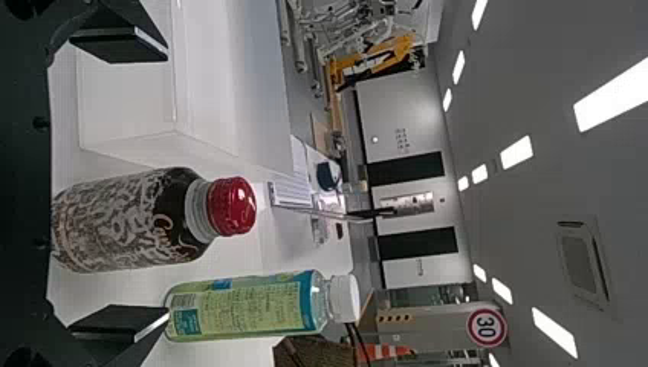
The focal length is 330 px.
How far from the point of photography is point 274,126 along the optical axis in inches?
18.46

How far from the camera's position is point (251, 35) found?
0.494 metres

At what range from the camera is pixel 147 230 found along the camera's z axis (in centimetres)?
18.8

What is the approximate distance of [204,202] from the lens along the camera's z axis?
19.7cm

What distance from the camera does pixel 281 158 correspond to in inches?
18.01

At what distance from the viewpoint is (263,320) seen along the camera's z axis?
0.264 metres

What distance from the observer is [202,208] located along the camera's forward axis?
196mm

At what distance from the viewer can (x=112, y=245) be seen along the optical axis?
0.192 m
